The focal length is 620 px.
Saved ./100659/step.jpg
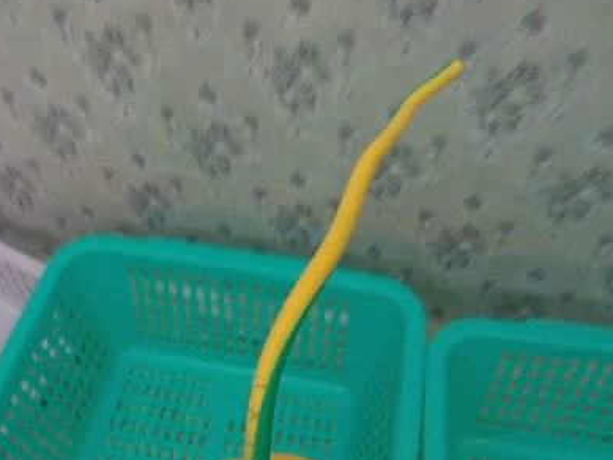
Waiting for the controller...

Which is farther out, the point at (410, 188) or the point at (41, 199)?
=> point at (41, 199)
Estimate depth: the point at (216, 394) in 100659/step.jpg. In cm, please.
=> 46.8
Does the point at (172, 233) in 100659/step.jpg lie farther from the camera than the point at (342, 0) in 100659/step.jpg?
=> Yes.
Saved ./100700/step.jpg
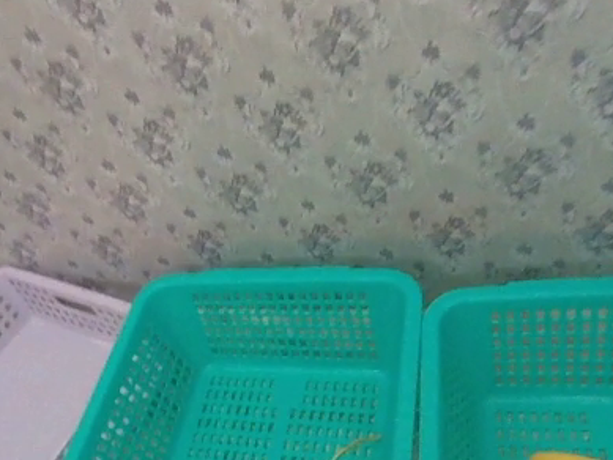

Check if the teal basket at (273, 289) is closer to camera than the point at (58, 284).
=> Yes.
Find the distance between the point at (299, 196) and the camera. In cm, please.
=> 53.4
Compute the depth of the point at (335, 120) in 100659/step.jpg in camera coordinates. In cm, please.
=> 38.0
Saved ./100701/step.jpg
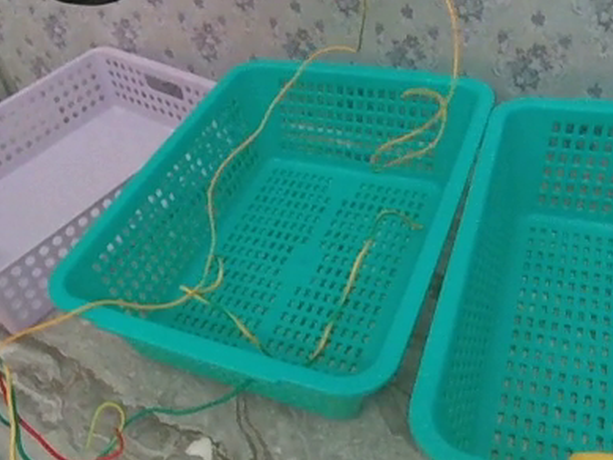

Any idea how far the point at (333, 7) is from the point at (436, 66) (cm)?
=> 11.8
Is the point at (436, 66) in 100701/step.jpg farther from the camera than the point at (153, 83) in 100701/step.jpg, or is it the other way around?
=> point at (153, 83) in 100701/step.jpg
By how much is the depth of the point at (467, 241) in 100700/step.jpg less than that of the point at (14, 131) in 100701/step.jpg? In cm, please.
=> 17.6
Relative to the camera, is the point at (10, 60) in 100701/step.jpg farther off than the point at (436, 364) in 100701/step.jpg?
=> Yes.
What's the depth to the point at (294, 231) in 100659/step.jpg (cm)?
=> 46.5
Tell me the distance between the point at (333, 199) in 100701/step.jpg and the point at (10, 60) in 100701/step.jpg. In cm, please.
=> 55.3
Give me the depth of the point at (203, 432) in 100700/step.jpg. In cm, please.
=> 56.3
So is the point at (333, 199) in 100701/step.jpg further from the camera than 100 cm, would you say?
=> No.
